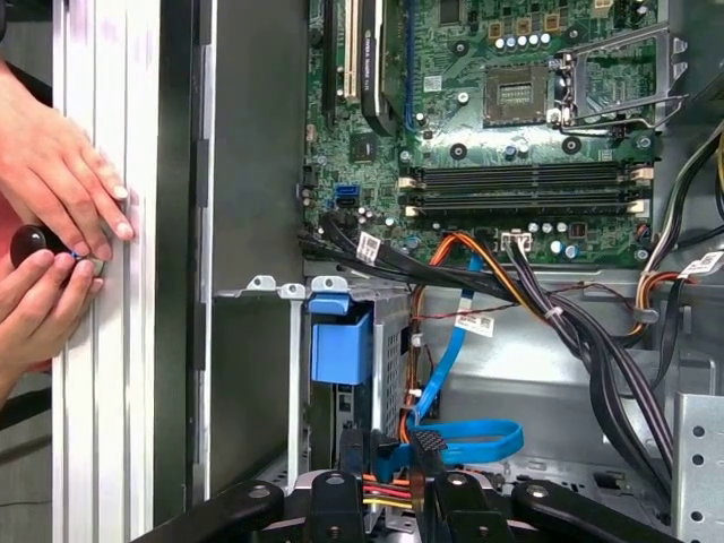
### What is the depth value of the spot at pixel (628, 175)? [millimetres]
280 mm

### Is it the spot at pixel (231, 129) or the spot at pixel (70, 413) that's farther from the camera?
the spot at pixel (70, 413)

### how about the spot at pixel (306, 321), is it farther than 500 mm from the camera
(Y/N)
N

